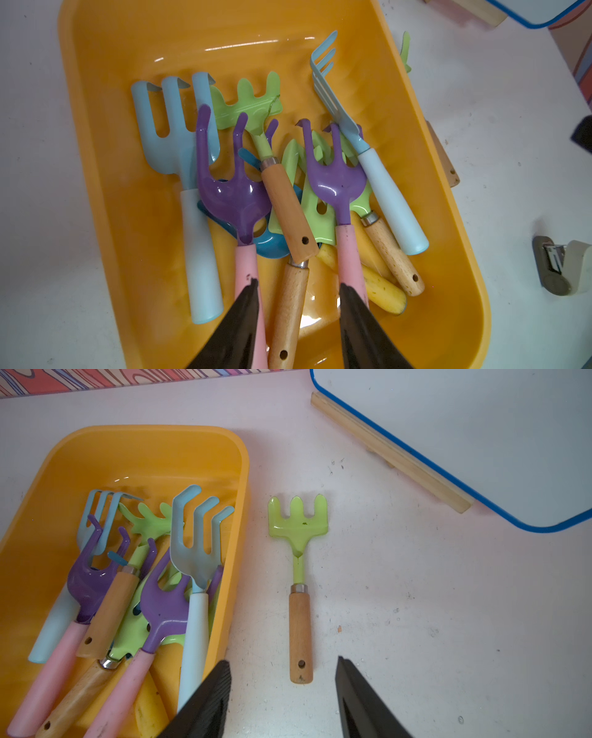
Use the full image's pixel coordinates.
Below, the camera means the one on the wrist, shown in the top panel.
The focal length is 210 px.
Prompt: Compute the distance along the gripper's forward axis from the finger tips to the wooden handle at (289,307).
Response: Approximately 54 millimeters.

